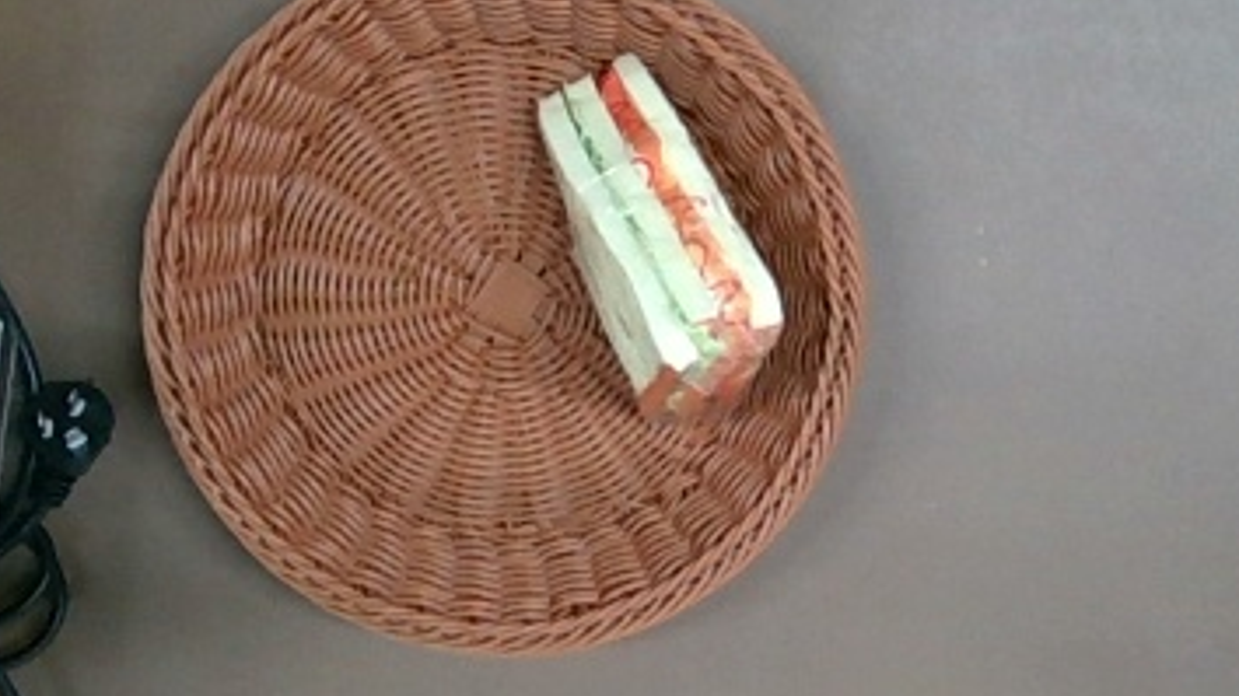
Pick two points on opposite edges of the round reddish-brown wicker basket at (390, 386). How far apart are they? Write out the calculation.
True size ≈ 28.7 cm
Edge pixels: (145, 295), (862, 295)
Apparent size = 862 − 145 = 717 px
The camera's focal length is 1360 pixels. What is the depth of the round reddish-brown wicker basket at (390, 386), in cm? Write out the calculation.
Depth = focal length × true size / apparent size = 1360 × 28.7 / 717 = 54.4 cm
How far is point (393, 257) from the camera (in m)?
0.574
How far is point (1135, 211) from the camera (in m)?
0.602
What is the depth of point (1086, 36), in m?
0.587
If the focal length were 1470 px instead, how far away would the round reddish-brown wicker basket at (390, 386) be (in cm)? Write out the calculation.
Depth = focal length × true size / apparent size = 1470 × 28.7 / 717 = 58.8 cm
